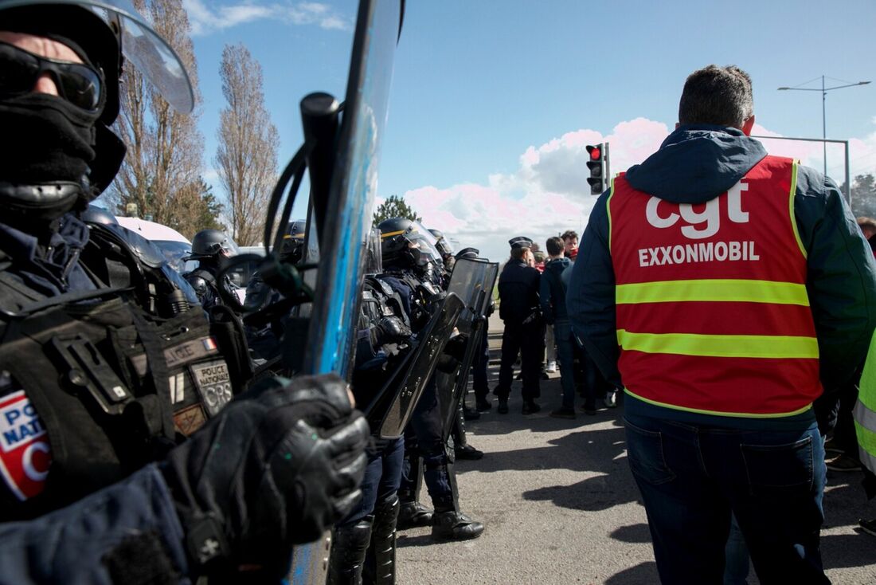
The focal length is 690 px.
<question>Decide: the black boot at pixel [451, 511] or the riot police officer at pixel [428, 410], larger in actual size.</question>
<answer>the riot police officer</answer>
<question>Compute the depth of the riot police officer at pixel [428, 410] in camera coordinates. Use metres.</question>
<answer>~3.47m</answer>
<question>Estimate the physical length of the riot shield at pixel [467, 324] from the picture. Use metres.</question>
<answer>~0.96m</answer>
